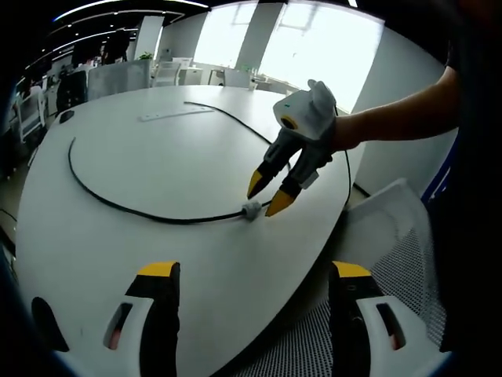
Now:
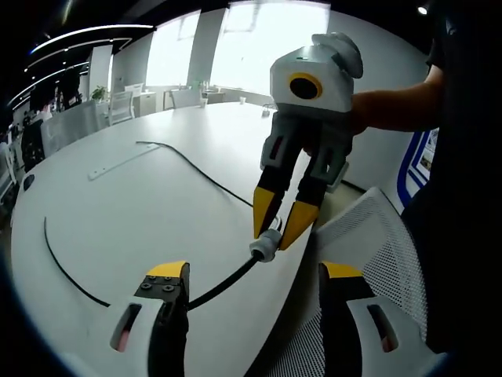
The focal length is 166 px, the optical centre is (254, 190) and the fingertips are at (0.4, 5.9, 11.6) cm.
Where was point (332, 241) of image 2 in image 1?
[361, 220]
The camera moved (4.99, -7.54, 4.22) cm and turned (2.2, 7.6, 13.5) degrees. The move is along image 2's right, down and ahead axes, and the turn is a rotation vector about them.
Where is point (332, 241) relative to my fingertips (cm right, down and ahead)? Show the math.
Same point in image 1: (361, 220)
Lens distortion: too large to triangulate
Estimated depth ≈ 29.1 cm
Right of the camera ≈ 15.6 cm
Down from the camera ≈ 10.1 cm
Offset = (right, down, depth) - fingertips = (15.6, 10.1, 29.1) - (0.4, 5.9, 11.6) = (15.2, 4.2, 17.5) cm
Would the fingertips close on that exact spot? no
